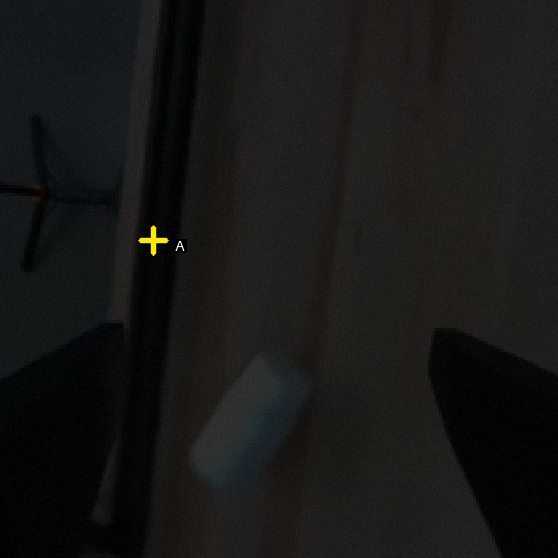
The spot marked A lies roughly 24.0 centimetres from the fingertips.
